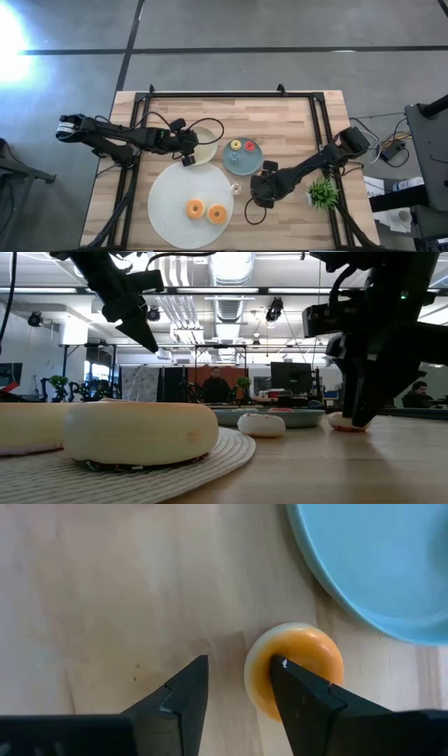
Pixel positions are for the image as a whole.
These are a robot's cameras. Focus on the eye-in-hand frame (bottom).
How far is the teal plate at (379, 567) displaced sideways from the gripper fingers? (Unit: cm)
Approximately 7.7 centimeters to the right.

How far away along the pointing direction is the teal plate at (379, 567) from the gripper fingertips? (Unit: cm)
3.6 centimeters in the pointing direction.

